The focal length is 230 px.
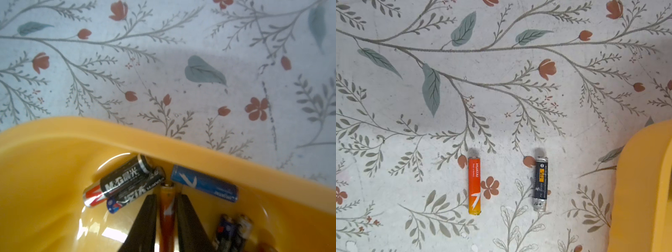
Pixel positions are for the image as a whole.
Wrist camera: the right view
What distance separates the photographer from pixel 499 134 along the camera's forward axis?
0.634 feet

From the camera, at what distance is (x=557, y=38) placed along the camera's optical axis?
20.4 centimetres

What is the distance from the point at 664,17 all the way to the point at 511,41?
13.2cm

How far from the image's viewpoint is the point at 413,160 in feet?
0.60

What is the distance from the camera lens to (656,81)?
0.21 metres

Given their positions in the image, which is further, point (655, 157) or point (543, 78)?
point (543, 78)

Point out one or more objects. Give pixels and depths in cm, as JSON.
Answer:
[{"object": "loose orange battery", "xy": [475, 185], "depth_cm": 17.8}, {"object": "loose black battery", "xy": [540, 183], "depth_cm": 18.4}]

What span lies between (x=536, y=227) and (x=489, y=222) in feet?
0.13

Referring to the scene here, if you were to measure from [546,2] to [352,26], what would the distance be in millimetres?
162

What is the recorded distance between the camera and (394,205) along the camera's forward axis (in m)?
0.18

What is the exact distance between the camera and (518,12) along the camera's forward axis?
20.3 cm

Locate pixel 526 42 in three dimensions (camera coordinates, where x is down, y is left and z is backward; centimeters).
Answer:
(-6.5, -1.8, -20.2)

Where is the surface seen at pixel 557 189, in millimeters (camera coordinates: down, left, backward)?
(51, -45, -193)

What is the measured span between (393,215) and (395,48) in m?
0.13

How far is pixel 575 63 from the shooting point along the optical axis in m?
0.20

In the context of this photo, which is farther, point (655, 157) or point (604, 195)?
point (604, 195)

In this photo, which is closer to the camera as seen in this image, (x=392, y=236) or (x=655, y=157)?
(x=655, y=157)

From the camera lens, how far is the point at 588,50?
0.21 metres
